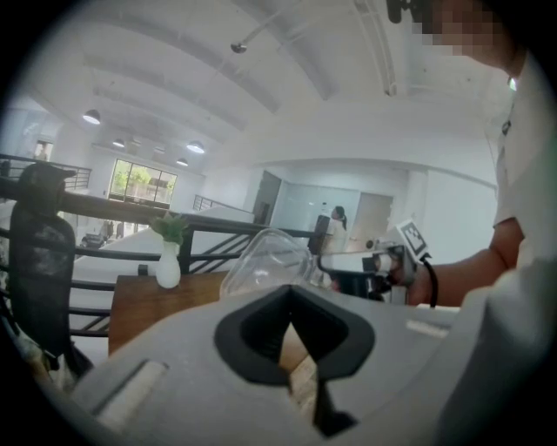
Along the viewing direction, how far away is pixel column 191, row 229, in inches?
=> 24.0in
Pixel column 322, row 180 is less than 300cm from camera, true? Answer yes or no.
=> No
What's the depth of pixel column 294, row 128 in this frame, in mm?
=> 2491mm
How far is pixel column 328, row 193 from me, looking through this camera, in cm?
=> 402.9cm
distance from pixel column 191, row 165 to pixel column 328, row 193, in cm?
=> 630.9cm
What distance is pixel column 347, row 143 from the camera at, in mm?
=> 1752mm
